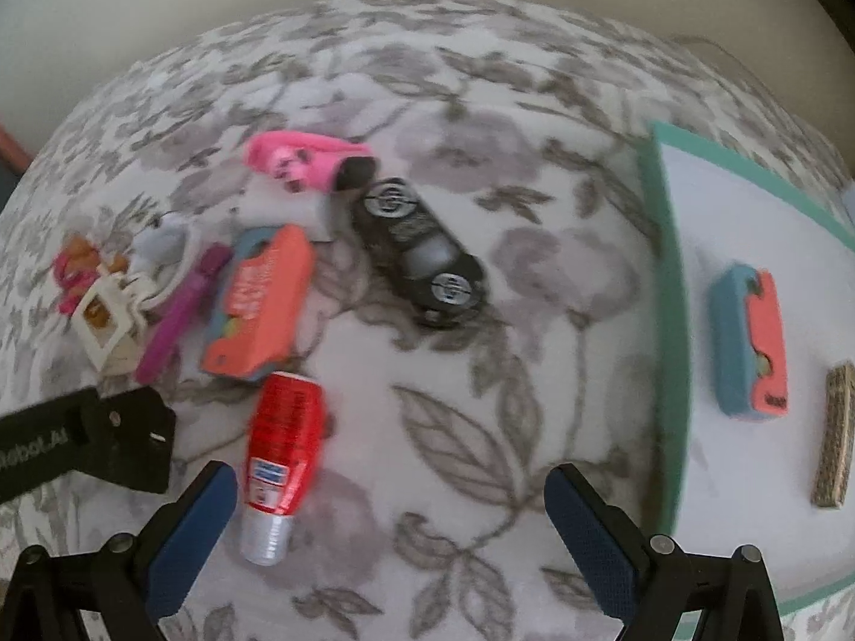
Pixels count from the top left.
- With fingers that open to 6 cm, is the black toy car too wide for the gripper to close around it?
A: No B: Yes
- A
- with the pink toy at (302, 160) as reference, is the black toy car up or down in the image
A: down B: up
- A
